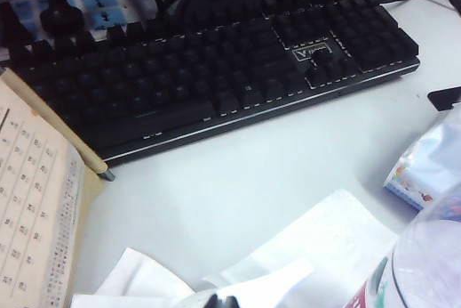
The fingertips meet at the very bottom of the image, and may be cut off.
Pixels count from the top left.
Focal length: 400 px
In this image, the black keyboard at <220, 77> sits on the gripper's left.
The straight-line distance between the gripper tips and the calendar at <24, 210> is 8 inches.
Along the gripper's pointing direction, the black keyboard at <220, 77> lies ahead of the fingertips by 12 inches.
